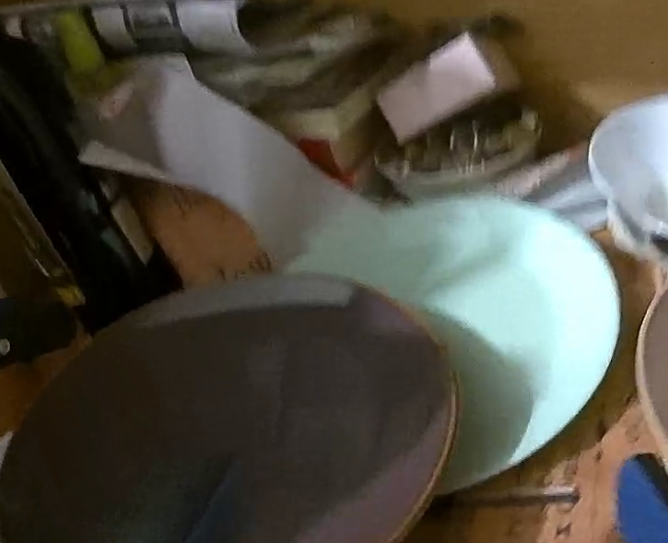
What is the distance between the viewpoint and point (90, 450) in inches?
8.78

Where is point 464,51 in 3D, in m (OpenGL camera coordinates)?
(0.070, 0.126, -0.300)

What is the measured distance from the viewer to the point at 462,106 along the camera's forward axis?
318 mm

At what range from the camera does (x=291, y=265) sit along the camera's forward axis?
32.8 centimetres

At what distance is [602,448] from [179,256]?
256 millimetres

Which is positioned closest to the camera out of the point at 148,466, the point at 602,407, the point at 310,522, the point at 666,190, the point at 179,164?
the point at 310,522

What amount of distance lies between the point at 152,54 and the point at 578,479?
12.78 inches

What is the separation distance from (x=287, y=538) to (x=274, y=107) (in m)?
0.24

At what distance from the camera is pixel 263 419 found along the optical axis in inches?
9.18

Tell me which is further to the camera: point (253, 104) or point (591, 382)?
point (253, 104)

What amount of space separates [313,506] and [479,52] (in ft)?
0.83

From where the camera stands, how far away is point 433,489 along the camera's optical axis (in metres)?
0.16

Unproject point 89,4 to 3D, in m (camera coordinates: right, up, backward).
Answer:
(-0.162, 0.170, -0.312)

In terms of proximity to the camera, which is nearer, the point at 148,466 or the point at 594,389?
the point at 594,389

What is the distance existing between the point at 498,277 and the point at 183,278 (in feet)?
0.61

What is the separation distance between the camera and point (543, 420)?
0.20 metres

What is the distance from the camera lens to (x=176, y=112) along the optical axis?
32.2cm

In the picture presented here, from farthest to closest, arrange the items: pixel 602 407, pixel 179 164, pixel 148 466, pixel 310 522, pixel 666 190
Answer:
1. pixel 179 164
2. pixel 666 190
3. pixel 148 466
4. pixel 602 407
5. pixel 310 522

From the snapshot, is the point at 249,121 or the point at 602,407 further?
the point at 249,121

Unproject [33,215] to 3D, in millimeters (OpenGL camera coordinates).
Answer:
(-174, 35, -294)

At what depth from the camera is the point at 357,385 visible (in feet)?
0.73

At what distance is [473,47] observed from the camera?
297 mm

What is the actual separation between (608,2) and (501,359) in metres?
0.24
